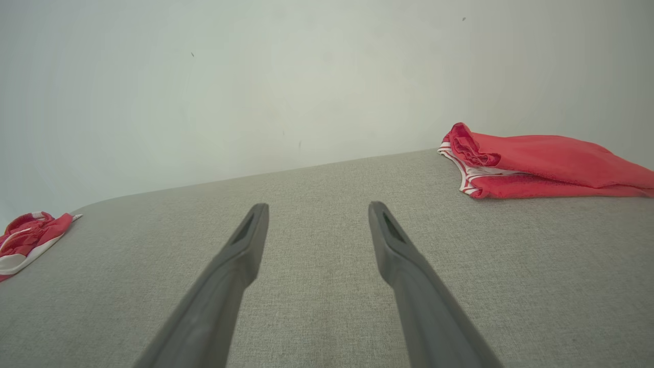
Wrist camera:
Find the depth of the spot at pixel (88, 250). Tell me briefly. -> Depth: 35.2 cm.
what depth is the spot at pixel (377, 32) at
Tell me briefly. -> I'd say 49.5 cm.
How far is the spot at pixel (377, 32) to the spot at pixel (281, 118)? Tell me briefly. -> They're about 27.2 cm apart.
Of the spot at pixel (255, 67) and the spot at pixel (269, 162), which sits deeper in the scene? Tell me briefly. -> The spot at pixel (269, 162) is the more distant one.
